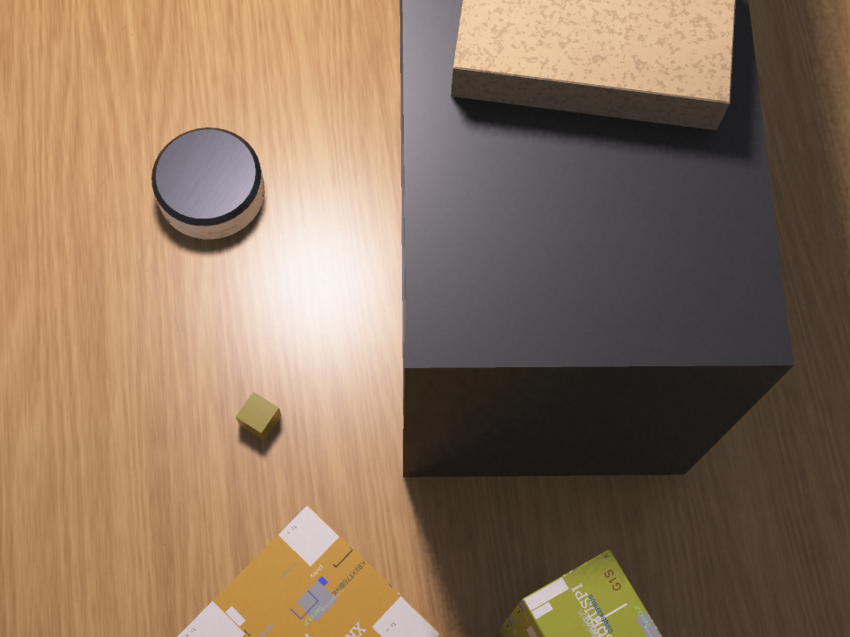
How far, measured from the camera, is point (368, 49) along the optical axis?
102.7cm

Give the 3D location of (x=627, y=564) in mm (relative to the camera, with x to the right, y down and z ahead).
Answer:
(147, 179, 885)

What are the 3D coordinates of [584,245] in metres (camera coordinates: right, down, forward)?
(0.089, -0.041, 0.679)

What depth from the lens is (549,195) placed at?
0.69 meters

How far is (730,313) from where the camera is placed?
2.189ft

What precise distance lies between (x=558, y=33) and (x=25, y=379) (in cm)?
49.0

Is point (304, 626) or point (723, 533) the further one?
point (723, 533)

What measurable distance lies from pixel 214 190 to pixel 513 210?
0.33 metres

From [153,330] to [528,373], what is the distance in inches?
15.00

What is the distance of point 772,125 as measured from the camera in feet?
3.32

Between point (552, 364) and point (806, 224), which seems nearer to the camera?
point (552, 364)

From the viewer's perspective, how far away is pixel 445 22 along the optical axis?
28.62 inches

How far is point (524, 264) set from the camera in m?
0.68

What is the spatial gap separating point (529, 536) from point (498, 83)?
356mm

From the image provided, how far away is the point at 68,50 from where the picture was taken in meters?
1.02

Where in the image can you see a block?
(258, 416)

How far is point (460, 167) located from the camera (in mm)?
694
